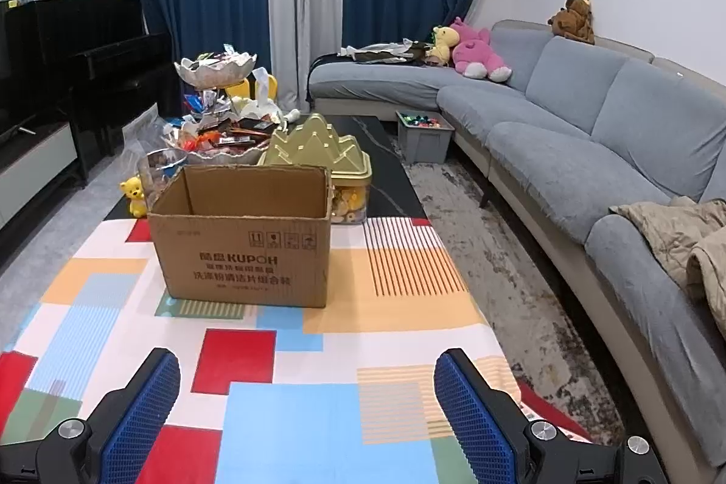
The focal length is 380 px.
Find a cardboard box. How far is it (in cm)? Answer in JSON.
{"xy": [235, 232], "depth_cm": 45.6}
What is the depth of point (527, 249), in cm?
128.4
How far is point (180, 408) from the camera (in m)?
0.388
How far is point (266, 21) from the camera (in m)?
2.425
